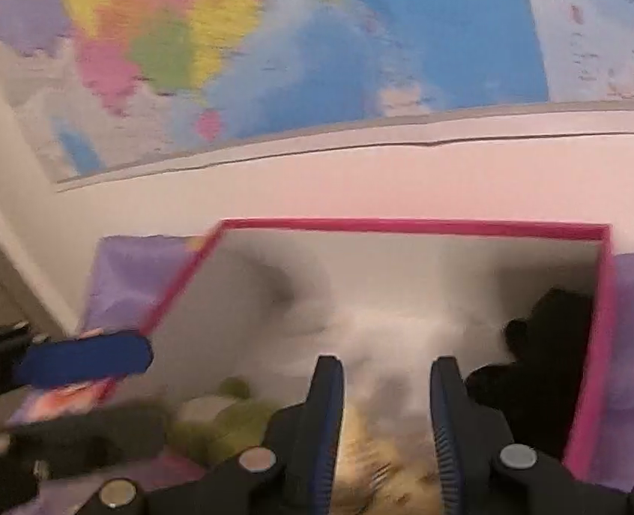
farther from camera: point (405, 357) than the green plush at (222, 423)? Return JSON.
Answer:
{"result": true}
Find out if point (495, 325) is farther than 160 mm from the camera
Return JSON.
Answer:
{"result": true}
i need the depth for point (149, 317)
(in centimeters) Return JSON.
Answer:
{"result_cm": 31.7}
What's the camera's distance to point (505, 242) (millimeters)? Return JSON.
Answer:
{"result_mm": 229}
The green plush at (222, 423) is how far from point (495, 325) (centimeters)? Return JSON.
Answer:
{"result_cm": 18.6}
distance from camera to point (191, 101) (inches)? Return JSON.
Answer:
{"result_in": 14.5}
